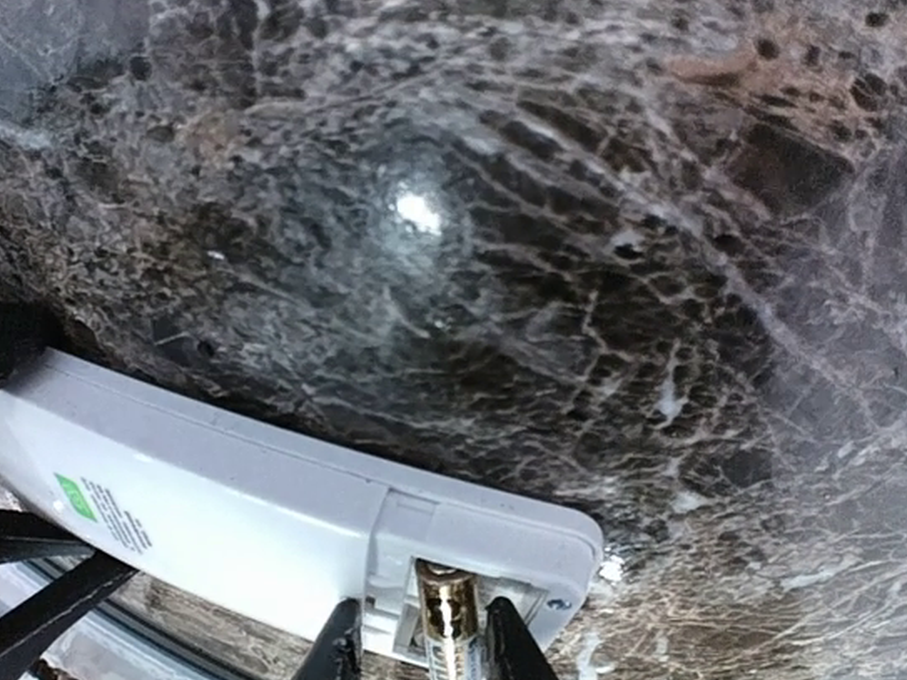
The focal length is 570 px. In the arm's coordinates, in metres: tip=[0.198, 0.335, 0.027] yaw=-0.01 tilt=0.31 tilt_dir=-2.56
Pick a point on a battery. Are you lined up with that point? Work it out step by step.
Battery: pixel (446, 588)
Where the gripper would land: (423, 622)
Error right in the picture ≈ 0.004 m
Error up in the picture ≈ 0.016 m
Picture right, in the arm's axes = (cos(yaw), sin(yaw)) = (cos(-0.01), sin(-0.01)) = (1.000, -0.010)
Picture up, in the arm's axes = (-sin(yaw), cos(yaw)) = (0.010, 1.000)
Move = error right × picture right + error up × picture up = 0.004 × (1.000, -0.010) + 0.016 × (0.010, 1.000) = (0.004, 0.016) m
Target = tip + move = (0.198, 0.335) + (0.004, 0.016) = (0.202, 0.351) m
Length of the move = √(0.004² + 0.016²) = 0.016 m
Lined up (within 0.02 m)? 0.016 < 0.02, so yes
